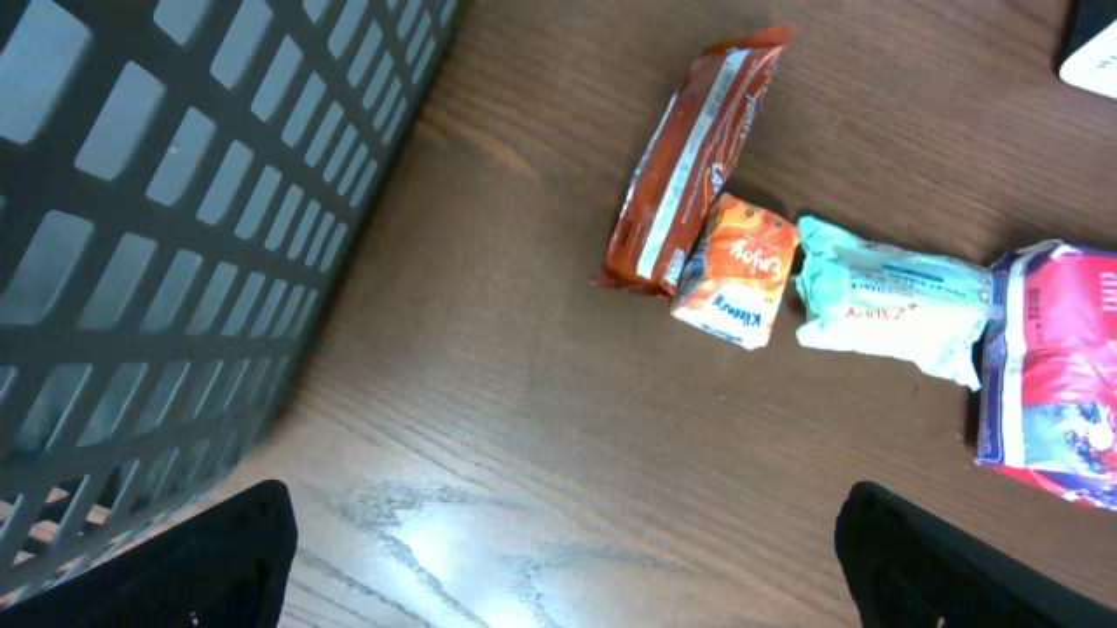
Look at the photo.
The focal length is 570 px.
Does the orange packet located at (739,264) need to be pushed right or left to be horizontally centred in the photo?
left
Is a gripper opening of 0.067 m wide enough to fit around the orange packet located at (739,264)? Yes or no?
yes
To put the orange-brown packet located at (688,159) at the orange packet located at (739,264), which way in the frame must it move? Answer with up or down.
down
